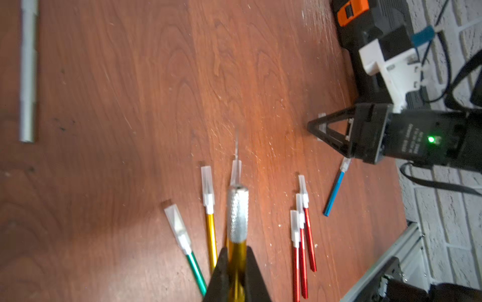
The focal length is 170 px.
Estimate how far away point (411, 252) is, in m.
0.484
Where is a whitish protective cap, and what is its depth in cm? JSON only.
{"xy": [171, 211], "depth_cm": 16.7}
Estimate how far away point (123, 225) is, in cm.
15.1
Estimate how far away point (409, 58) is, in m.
0.201
